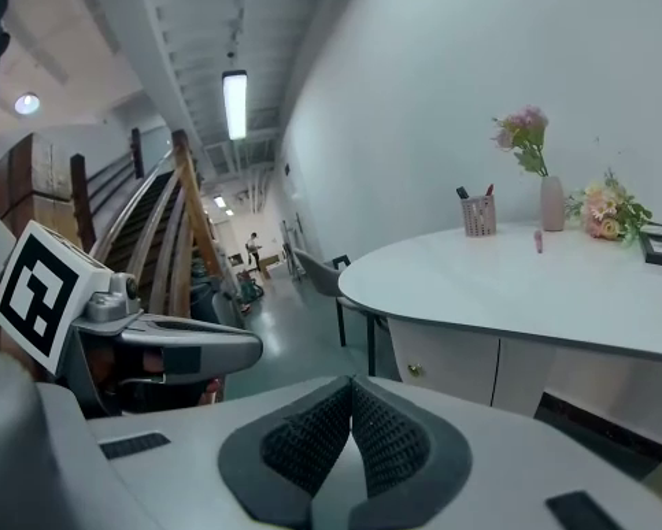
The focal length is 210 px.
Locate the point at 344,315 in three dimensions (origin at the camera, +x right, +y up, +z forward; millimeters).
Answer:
(134, -510, 2051)

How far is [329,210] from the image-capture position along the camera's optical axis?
2043mm

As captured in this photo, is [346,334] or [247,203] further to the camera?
[247,203]

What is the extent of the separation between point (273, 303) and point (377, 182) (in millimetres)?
2492

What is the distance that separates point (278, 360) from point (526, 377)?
5.482 ft

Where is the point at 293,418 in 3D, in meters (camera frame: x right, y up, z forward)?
(-0.015, -0.056, 0.066)

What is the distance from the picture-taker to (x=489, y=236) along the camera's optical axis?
1.458ft

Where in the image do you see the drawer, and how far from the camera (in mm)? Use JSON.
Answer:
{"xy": [446, 363], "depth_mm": 299}

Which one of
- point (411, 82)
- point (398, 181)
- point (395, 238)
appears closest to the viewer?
point (411, 82)

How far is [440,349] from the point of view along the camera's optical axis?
0.298m

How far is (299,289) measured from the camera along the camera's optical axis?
344.3 centimetres

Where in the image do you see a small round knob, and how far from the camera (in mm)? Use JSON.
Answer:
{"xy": [415, 369], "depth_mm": 349}

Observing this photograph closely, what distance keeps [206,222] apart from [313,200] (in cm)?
131.8

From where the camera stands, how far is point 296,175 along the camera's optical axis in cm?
268.7

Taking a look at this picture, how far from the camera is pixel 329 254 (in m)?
2.480

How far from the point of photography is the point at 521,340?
144 mm

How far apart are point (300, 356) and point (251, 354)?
1599 mm

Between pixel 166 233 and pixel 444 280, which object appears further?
pixel 166 233

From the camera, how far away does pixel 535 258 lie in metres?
0.254
